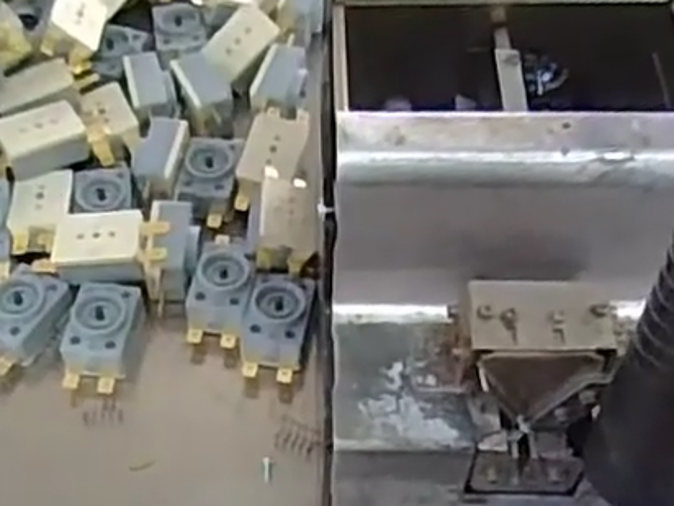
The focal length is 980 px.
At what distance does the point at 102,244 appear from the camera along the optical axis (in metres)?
0.416

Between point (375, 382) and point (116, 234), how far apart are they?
156 millimetres

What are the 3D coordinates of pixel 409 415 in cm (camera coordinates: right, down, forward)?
(2.3, 5.2, 31.0)

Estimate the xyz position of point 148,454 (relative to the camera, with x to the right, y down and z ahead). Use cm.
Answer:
(-7.6, 8.1, 38.7)

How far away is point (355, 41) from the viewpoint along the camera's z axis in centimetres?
41.1

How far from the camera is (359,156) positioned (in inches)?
11.48

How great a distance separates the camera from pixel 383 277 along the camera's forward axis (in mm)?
344

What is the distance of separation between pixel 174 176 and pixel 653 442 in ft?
0.862

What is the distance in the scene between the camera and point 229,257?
0.428 meters

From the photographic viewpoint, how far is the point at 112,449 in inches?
15.26

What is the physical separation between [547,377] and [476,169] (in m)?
0.067

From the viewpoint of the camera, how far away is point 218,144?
0.472 meters

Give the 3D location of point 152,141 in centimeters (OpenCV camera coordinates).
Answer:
(-8.8, -5.2, 46.6)

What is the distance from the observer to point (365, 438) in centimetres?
30.5

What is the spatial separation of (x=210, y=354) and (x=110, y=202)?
8.5 cm

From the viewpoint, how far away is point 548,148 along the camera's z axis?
0.294m
